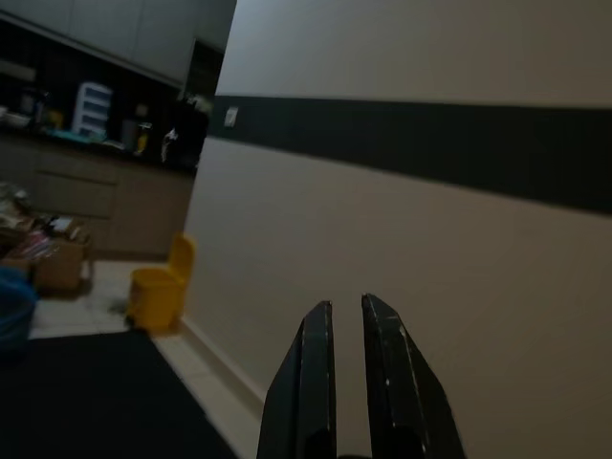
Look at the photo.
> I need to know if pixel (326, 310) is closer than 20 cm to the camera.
Yes.
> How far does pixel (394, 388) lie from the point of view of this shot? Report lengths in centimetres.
About 7.5 cm.
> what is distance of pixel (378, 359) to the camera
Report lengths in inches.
About 3.3 in.
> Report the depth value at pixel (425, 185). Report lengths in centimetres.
About 92.1 cm.
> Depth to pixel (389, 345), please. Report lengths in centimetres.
About 8.5 cm.
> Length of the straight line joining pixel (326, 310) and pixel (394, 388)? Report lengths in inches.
About 1.3 in.
